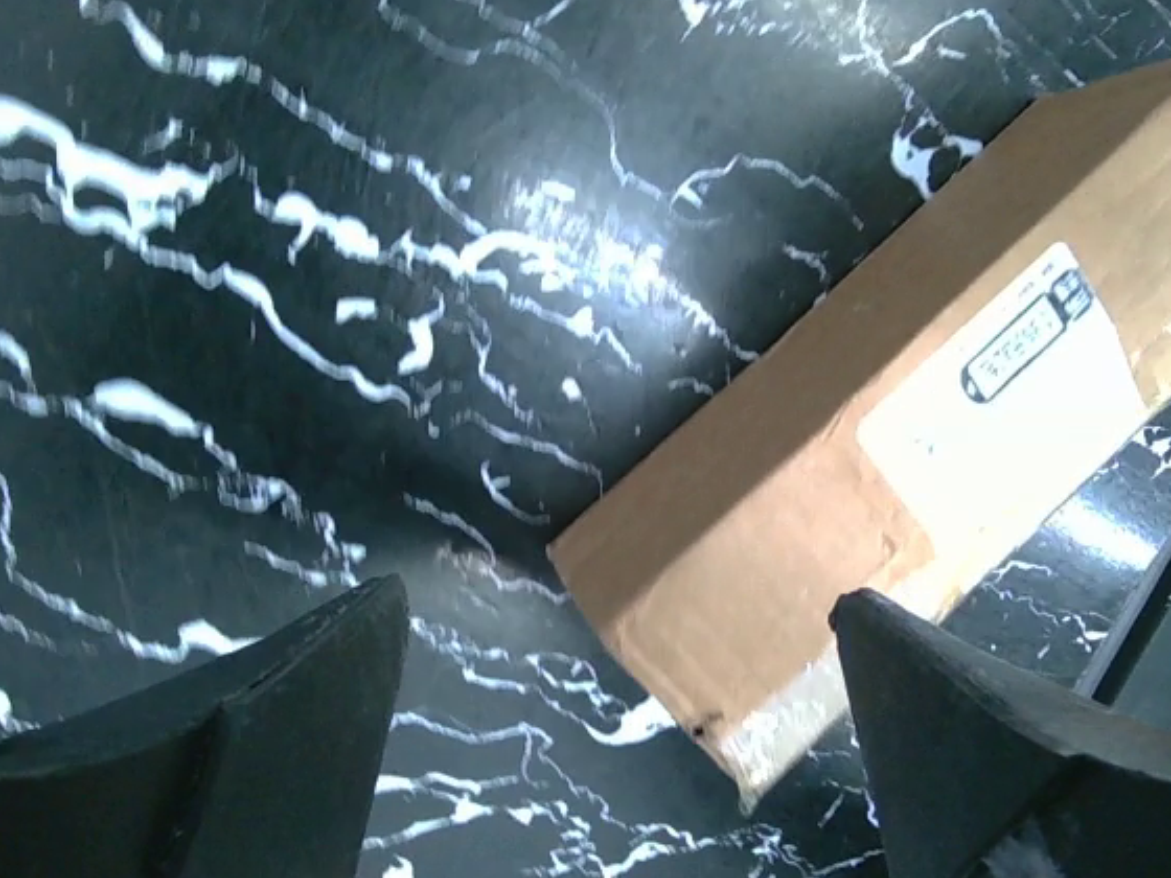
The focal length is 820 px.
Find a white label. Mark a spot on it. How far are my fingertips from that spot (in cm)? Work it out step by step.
Where the fingertips would meet: pixel (626, 606), depth ≈ 14.9 cm
White label: pixel (990, 435), depth ≈ 21.8 cm
Ahead = object depth - fingertip depth = 21.8 - 14.9 = 6.9 cm
Right of the fingertips ≈ 9.7 cm
Down from the fingertips ≈ -3.7 cm
Distance = sqrt(ahead^2 + right^2 + down^2) = sqrt(6.9^2 + 9.7^2 + (-3.7)^2) = 12.5 cm
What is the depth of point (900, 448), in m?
0.21
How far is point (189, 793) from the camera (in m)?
0.08
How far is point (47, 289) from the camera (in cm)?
21.4
